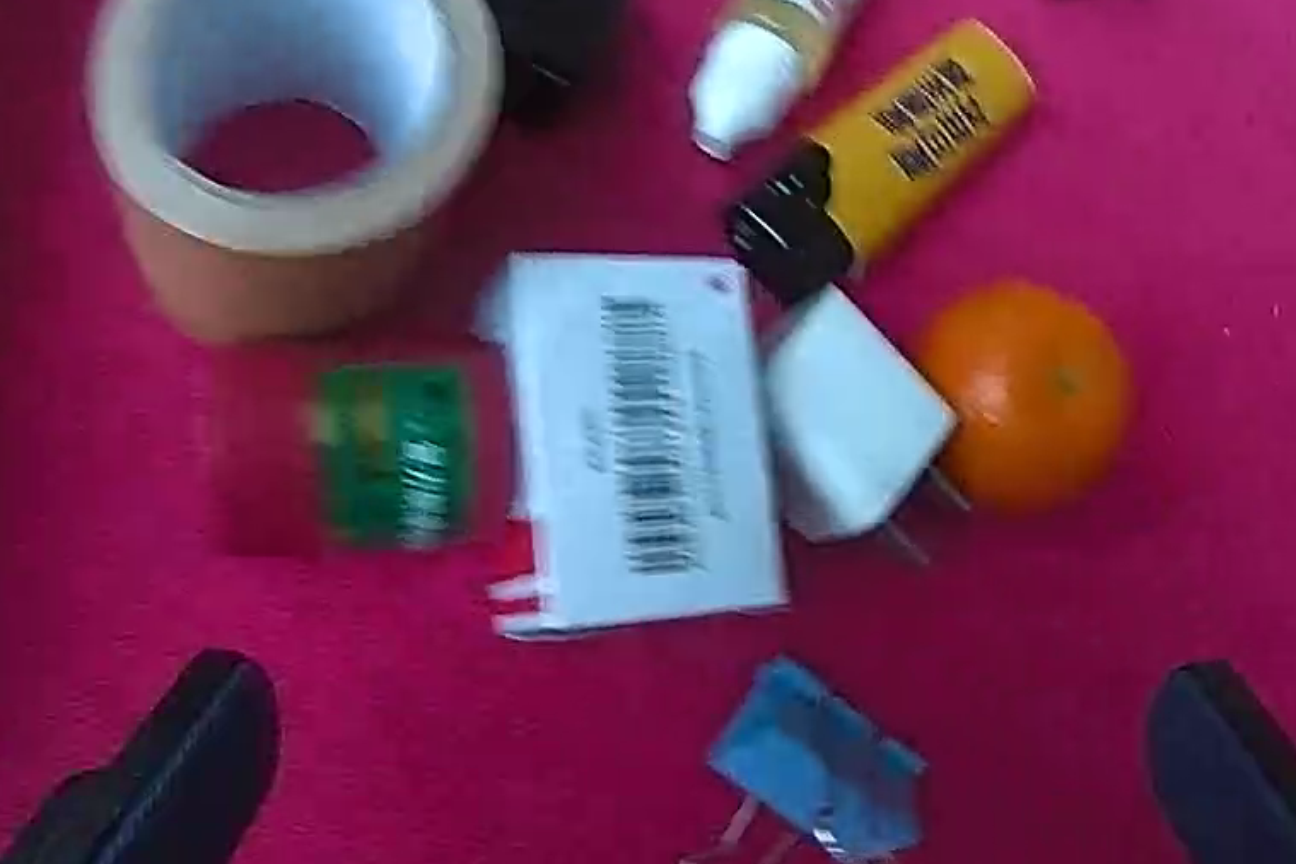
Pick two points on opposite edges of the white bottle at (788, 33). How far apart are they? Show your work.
Actual span ≈ 2.1 cm
Edge pixels: (729, 0), (829, 56)
Span in the image = √((829 − 729)² + (56 − 0)²) = 115 px
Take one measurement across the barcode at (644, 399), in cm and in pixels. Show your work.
Actual span ≈ 3.7 cm
Edge pixels: (635, 300), (661, 573)
Span in the image = √((661 − 635)² + (573 − 300)²) = 274 px
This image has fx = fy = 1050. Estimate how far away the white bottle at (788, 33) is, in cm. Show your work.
Depth = focal length × actual span / span in the image = 1050 × 2.1 / 115 = 19.2 cm
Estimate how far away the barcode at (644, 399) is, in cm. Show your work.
Depth = focal length × actual span / span in the image = 1050 × 3.7 / 274 = 14.2 cm
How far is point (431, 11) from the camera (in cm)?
12.0
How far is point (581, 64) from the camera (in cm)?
16.1
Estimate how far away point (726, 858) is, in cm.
15.4
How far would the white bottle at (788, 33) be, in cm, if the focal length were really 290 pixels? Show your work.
Depth = focal length × actual span / span in the image = 290 × 2.1 / 115 = 5.3 cm
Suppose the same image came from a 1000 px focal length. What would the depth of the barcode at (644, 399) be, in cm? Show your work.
Depth = focal length × actual span / span in the image = 1000 × 3.7 / 274 = 13.5 cm
